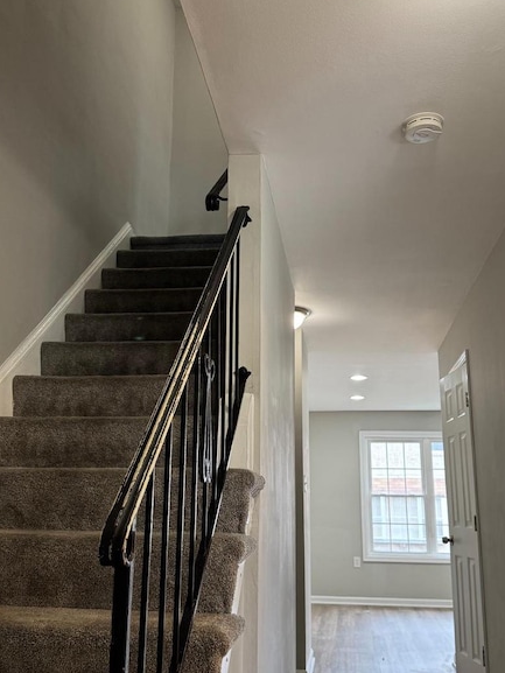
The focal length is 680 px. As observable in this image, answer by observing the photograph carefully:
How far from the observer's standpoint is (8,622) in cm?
172

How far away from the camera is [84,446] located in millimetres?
2556

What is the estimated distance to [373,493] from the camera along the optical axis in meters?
9.51

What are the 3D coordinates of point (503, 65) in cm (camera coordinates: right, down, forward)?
(77, -83, 210)

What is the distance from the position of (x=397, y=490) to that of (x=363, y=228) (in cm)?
685

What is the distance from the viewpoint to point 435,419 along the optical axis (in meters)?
9.59

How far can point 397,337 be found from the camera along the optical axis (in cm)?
555

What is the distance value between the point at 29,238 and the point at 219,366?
144cm

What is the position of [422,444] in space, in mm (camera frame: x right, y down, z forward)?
(2415, 1541, 9606)

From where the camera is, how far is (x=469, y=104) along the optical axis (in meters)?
2.32

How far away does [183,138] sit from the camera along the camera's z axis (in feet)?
19.7

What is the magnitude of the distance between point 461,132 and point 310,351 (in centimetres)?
371

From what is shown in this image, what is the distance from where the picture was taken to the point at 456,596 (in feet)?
15.9

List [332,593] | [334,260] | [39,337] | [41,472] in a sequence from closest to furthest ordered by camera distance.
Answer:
1. [41,472]
2. [39,337]
3. [334,260]
4. [332,593]

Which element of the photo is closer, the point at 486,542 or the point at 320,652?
the point at 486,542

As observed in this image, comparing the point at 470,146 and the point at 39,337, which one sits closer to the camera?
the point at 470,146

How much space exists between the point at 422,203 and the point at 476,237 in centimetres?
55

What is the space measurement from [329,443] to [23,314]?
282 inches

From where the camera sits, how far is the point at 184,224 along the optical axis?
5.73 m

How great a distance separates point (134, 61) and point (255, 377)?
11.1 feet

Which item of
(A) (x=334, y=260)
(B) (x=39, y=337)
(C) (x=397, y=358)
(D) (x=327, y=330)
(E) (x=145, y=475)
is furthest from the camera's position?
(C) (x=397, y=358)

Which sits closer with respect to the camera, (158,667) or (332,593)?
(158,667)

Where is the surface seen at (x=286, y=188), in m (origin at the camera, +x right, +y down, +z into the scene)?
(0.15, -0.64, 2.96)
